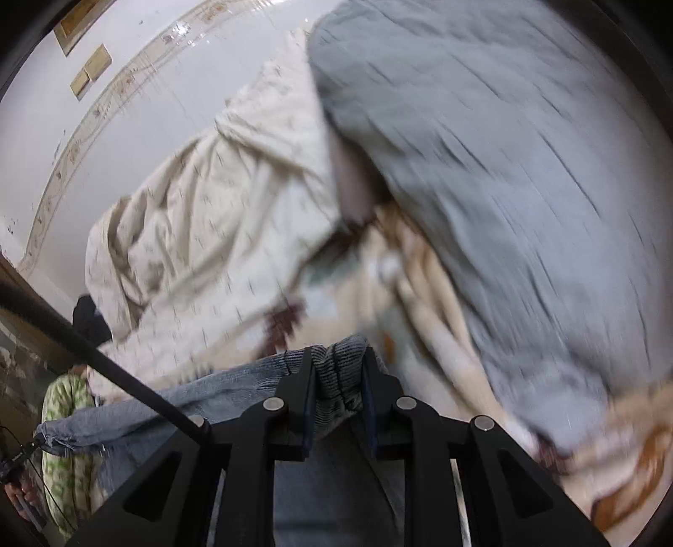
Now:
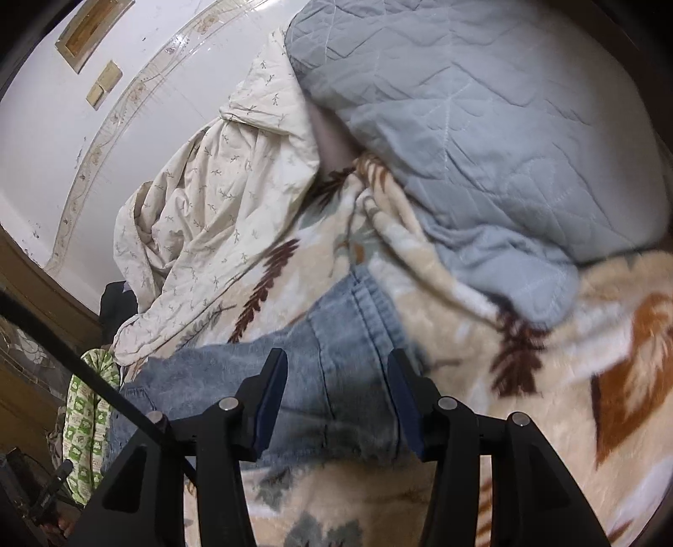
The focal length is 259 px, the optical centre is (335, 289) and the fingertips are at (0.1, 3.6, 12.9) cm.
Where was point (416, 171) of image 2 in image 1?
[483, 278]
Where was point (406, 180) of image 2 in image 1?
[462, 277]
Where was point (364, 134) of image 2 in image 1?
[413, 201]
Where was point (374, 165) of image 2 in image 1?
[412, 234]
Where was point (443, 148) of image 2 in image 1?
[523, 261]
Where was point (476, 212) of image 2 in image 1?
[539, 342]
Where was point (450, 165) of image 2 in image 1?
[528, 287]
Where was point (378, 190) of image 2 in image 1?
[417, 272]
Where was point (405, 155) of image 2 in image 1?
[472, 251]
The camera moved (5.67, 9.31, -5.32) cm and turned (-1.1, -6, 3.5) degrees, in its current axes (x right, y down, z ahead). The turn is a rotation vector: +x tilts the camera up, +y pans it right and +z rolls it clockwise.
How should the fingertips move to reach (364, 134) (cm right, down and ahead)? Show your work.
In image 1: (413, 201)
Lens distortion: significant, but it mostly cancels in the depth
With the camera's turn undone = (413, 201) rotated by (1.1, 6, -3.5) degrees = (438, 186)
Disparity in x = 438 - 364 = 74 px
Pixels from centre = 438 - 335 = 103 px
Depth = (focal length * move right - pixels from centre * move ahead) / disparity = (259 * 5.67 - 103 * (-5.32)) / 74 = (1468.53 - (-547.96)) / 74 = 2016.49 / 74 = 27.2 cm
Right of the camera ≈ 3.5 cm
Down from the camera ≈ -18.7 cm
Offset = (right, down, depth) - fingertips = (3.5, -18.7, 27.2) - (0.1, 3.6, 12.9) = (3.4, -22.3, 14.3) cm
Between the fingers? no
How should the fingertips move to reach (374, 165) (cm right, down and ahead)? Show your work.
In image 1: (412, 234)
Lens distortion: small
With the camera's turn undone = (412, 234) rotated by (1.1, 6, -3.5) degrees = (439, 221)
Disparity in x = 439 - 374 = 65 px
Pixels from centre = 439 - 335 = 104 px
Depth = (focal length * move right - pixels from centre * move ahead) / disparity = (259 * 5.67 - 104 * (-5.32)) / 65 = (1468.53 - (-553.28)) / 65 = 2021.81 / 65 = 31.1 cm
Right of the camera ≈ 5.2 cm
Down from the camera ≈ -16.2 cm
Offset = (right, down, depth) - fingertips = (5.2, -16.2, 31.1) - (0.1, 3.6, 12.9) = (5.1, -19.8, 18.2) cm
Between the fingers? no
